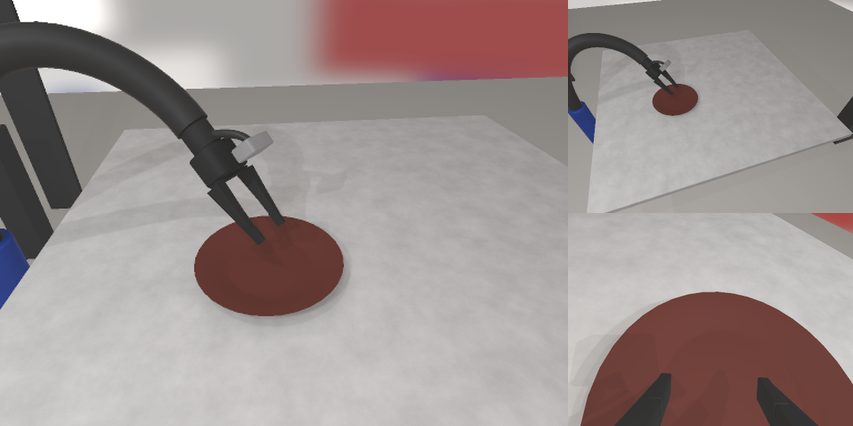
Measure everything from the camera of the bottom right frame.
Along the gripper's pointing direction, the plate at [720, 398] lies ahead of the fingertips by 4cm.
